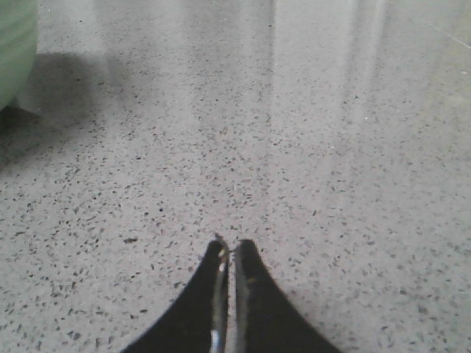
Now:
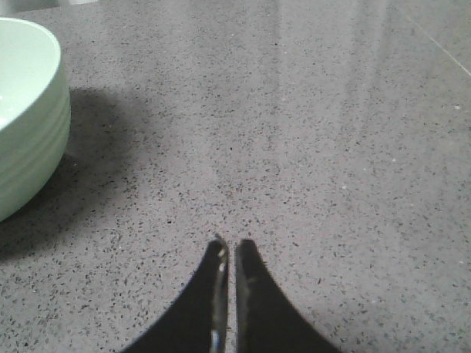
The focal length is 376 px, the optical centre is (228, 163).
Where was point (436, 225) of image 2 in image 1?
[452, 164]
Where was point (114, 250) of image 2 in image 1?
[67, 181]
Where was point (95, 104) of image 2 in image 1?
[72, 64]
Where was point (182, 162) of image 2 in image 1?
[160, 109]
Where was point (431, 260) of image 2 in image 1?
[449, 195]
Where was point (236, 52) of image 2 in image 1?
[228, 30]
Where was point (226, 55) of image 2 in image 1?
[217, 33]
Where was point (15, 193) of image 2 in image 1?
out of view
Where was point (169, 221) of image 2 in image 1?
[138, 157]
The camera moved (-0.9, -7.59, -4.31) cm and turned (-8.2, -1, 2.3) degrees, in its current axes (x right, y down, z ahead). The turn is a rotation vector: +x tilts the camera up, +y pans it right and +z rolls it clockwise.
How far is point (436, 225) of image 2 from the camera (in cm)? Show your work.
In image 1: (452, 164)
Lens distortion: small
Corrected for the turn = (452, 164) rotated by (8.2, 1, -2.3) degrees = (462, 100)
Parallax in y = 100 - 225 = -125 px
Pixels from centre = 100 - 163 = -63 px
Depth = (focal length × move down - pixels from centre × move ahead) / parallax = (376 × (-7.59) - (-63) × (-4.31)) / (-125) = (-2853.84 - 271.53) / (-125) = -3125.37 / (-125) = 25.0 cm
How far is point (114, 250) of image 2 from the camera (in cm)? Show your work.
In image 1: (67, 181)
Lens distortion: small
Corrected for the turn = (67, 181) rotated by (8.2, 1, -2.3) degrees = (74, 133)
Parallax in y = 133 - 250 = -117 px
Pixels from centre = 133 - 163 = -30 px
Depth = (focal length × move down - pixels from centre × move ahead) / parallax = (376 × (-7.59) - (-30) × (-4.31)) / (-117) = (-2853.84 - 129.3) / (-117) = -2983.14 / (-117) = 25.5 cm
